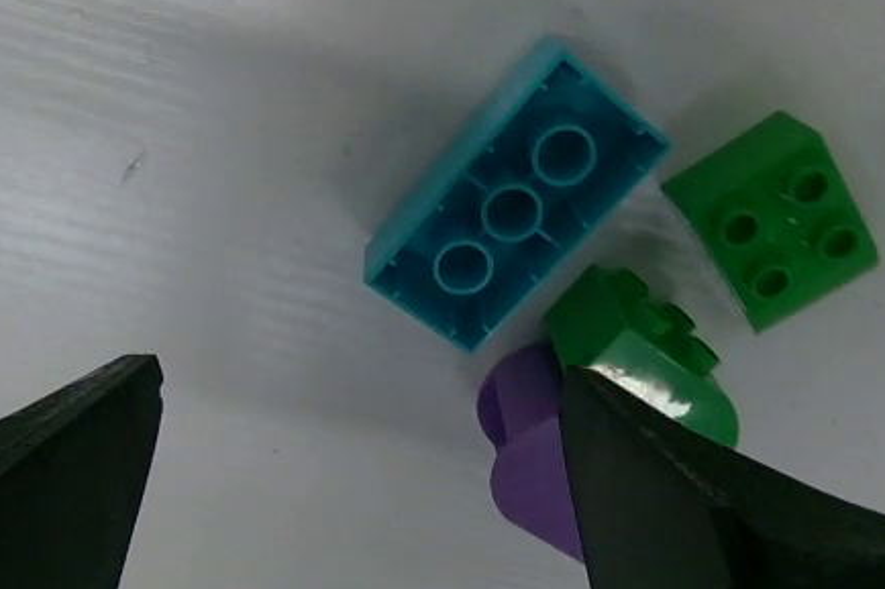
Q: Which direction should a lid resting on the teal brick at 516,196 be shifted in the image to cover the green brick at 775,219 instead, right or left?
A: Right.
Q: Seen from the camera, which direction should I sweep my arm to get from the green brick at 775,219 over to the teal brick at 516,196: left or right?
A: Left.
